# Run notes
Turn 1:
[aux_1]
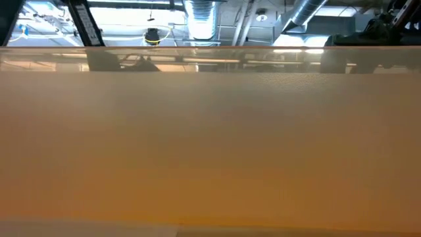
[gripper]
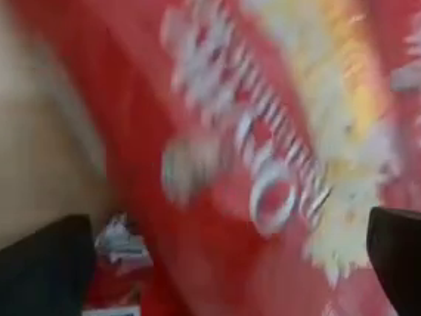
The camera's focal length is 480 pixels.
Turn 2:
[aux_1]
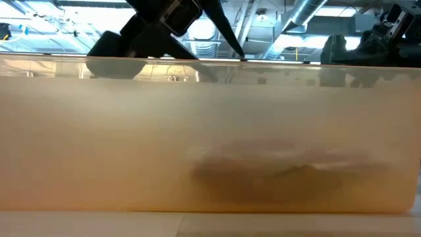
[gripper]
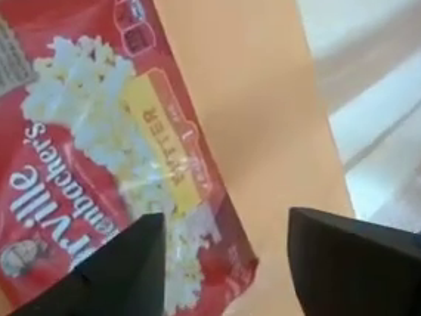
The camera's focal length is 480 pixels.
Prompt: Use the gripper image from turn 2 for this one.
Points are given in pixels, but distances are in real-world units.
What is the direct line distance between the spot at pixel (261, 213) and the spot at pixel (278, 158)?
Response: Approximately 1.4 in.

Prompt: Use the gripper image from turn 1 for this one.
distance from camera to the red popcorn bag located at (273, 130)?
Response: The red popcorn bag located at (273, 130) sits about 4.6 in away.

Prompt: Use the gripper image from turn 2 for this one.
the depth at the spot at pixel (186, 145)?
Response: Looks like 8.4 in.

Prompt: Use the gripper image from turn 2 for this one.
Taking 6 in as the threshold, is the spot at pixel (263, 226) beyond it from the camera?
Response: Yep

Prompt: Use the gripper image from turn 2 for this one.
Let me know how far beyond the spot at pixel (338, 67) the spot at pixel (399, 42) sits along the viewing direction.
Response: I'd say 2.8 in.

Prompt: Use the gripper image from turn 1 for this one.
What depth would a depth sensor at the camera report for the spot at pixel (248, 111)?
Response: The camera is 4.4 in from the spot at pixel (248, 111).

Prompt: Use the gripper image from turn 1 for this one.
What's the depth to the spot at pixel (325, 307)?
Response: 5.0 in from the camera.

